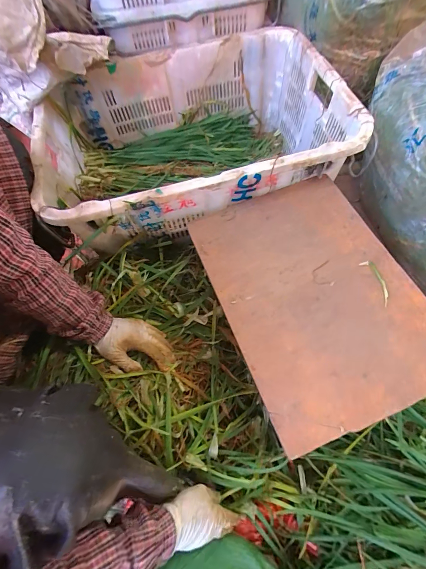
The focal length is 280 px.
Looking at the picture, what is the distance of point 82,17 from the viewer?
25.49 inches

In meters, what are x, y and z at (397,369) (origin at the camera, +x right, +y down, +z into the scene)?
(0.283, 0.130, 0.430)

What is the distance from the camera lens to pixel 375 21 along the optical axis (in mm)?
596

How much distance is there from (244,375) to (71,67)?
0.736 metres

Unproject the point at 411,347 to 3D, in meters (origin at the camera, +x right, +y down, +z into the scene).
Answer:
(0.315, 0.099, 0.443)

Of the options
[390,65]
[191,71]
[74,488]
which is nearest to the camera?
[74,488]

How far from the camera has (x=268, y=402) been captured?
0.432 metres

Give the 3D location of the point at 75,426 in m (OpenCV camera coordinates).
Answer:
(-0.124, 0.128, 0.261)

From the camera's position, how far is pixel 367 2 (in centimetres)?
57.7

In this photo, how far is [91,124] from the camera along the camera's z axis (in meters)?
0.801

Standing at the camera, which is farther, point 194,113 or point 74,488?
point 194,113

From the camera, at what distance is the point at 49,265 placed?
0.433 metres

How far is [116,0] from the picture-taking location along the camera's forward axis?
0.644 m

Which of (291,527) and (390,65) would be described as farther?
(390,65)

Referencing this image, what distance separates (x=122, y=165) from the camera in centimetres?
78.6

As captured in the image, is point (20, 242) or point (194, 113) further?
point (194, 113)

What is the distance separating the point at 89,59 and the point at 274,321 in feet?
2.117

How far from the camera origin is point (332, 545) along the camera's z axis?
1.596ft

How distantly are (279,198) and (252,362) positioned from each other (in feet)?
1.168

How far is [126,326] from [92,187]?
0.387 metres

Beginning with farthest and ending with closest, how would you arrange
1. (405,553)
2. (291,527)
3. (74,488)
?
(291,527) → (405,553) → (74,488)

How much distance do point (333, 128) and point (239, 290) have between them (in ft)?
1.601

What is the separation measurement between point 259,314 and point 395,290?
0.794 ft
